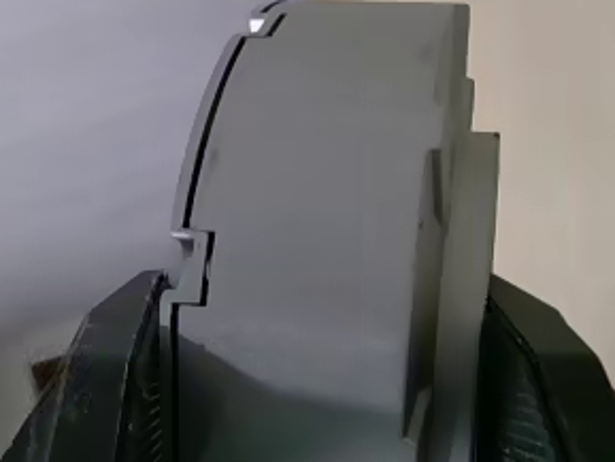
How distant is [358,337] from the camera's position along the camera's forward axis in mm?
80

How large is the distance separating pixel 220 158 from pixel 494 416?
0.124ft

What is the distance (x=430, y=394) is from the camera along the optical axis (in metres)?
0.085

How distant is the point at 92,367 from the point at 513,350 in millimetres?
39

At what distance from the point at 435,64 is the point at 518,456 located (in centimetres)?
3.9

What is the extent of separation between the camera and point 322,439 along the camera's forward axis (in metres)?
0.083

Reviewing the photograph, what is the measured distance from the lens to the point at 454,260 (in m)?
0.087

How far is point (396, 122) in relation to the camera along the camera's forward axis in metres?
0.086

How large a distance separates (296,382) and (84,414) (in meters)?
0.021

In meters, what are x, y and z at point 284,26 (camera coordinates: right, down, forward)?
(-0.003, -0.024, 0.096)

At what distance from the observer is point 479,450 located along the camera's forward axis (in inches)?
3.61

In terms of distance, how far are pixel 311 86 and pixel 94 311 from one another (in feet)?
0.108

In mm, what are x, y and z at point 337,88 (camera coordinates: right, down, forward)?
(3, -15, 90)

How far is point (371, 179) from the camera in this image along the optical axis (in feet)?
0.273

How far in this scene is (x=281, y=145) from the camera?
0.087 meters

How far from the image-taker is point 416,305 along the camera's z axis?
0.081m

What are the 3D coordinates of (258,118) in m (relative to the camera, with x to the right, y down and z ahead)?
(-0.005, -0.012, 0.089)

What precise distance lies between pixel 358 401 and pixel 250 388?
0.011 metres
